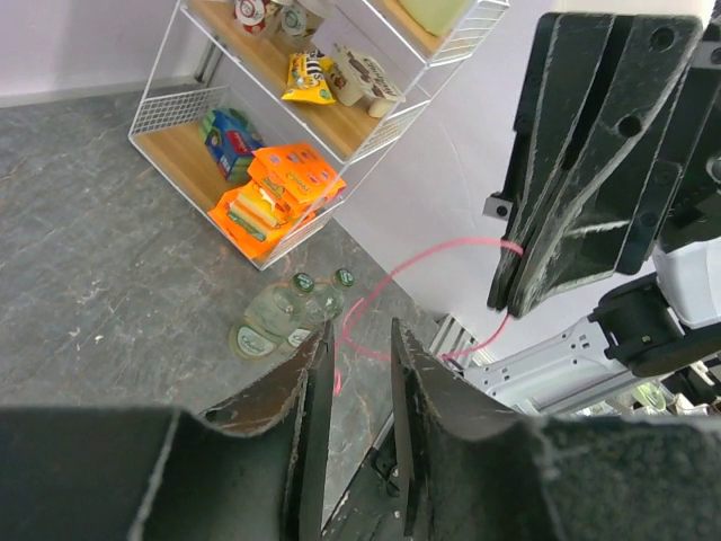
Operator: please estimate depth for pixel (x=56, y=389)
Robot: Roughly 18.0in
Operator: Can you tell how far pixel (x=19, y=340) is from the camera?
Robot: Roughly 18.2in
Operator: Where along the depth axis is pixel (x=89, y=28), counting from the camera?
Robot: Roughly 25.8in
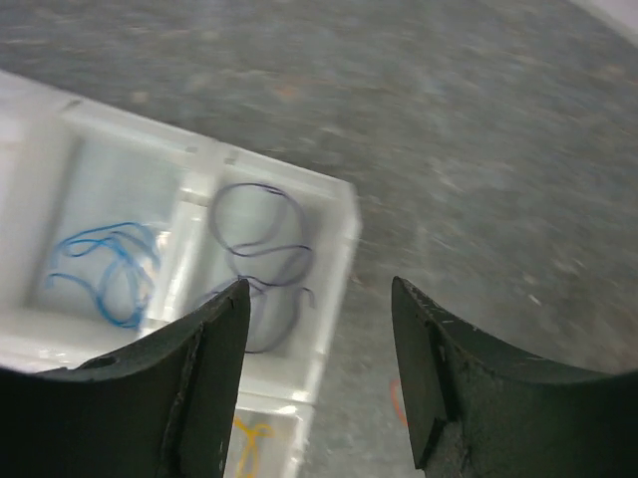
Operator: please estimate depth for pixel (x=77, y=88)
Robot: Roughly 12.7in
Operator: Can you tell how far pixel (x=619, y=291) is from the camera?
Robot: Roughly 18.6in
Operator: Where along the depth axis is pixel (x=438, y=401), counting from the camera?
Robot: Roughly 3.5in
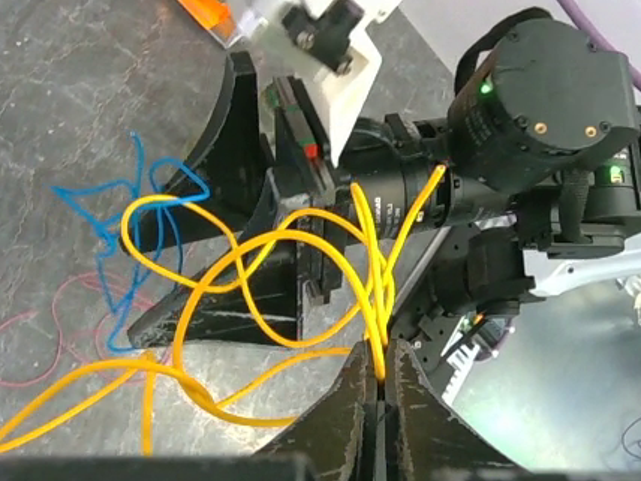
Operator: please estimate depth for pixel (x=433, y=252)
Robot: Roughly 27.2in
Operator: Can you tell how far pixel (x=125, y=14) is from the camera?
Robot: Roughly 22.7in
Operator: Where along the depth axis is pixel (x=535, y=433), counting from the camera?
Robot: Roughly 27.5in
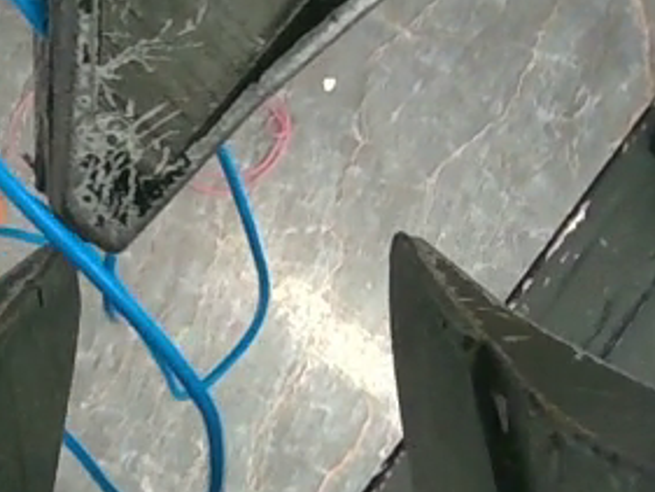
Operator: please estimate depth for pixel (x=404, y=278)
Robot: Roughly 5.5in
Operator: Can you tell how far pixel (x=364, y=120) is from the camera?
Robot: Roughly 19.6in
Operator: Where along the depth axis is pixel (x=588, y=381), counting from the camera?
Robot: Roughly 3.7in
